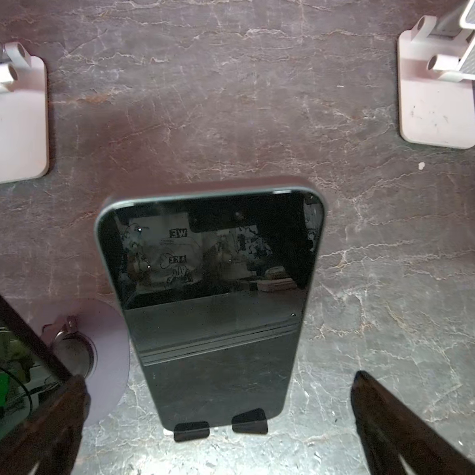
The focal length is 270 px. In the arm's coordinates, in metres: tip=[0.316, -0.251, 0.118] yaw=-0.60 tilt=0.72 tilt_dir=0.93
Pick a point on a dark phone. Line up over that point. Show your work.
Dark phone: at (212, 304)
Going straight down, the gripper lands at: (218, 369)
Offset right in the picture: about -0.002 m
Offset up in the picture: about 0.026 m
Picture right, in the arm's axes = (cos(yaw), sin(yaw)) = (cos(-0.60), sin(-0.60)) = (0.825, -0.565)
Picture up, in the arm's axes = (-sin(yaw), cos(yaw)) = (0.565, 0.825)
Move = offset right * picture right + offset up * picture up = -0.002 * (0.825, -0.565) + 0.026 * (0.565, 0.825) = (0.013, 0.023) m
Goal = tip + move = (0.316, -0.251) + (0.013, 0.023) = (0.329, -0.228) m
Distance to move = sqrt(0.013^2 + 0.023^2) = 0.026 m
Lined up already (within 0.02 m)? 0.026 >= 0.02, so no
